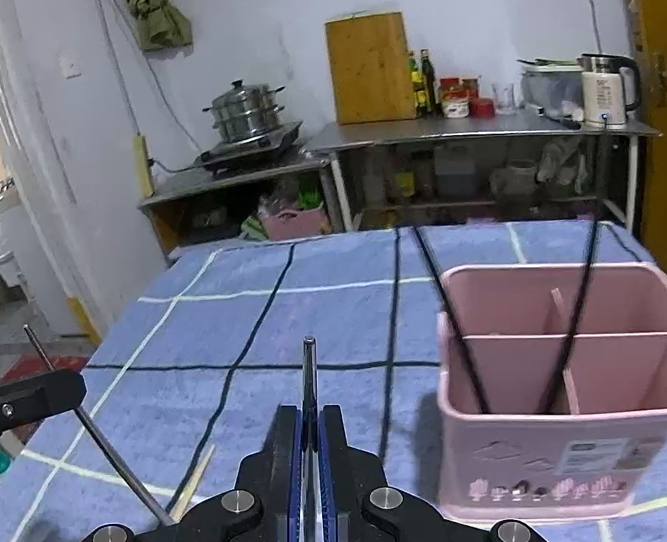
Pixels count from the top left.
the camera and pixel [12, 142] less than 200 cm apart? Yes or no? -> Yes
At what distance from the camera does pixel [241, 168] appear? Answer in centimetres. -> About 136.6 cm
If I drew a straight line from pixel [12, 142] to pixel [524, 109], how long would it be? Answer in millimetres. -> About 1864 mm
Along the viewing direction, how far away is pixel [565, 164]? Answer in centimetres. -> About 139.6 cm
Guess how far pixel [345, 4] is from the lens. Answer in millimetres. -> About 1398 mm
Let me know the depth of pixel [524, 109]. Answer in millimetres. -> About 1424 mm
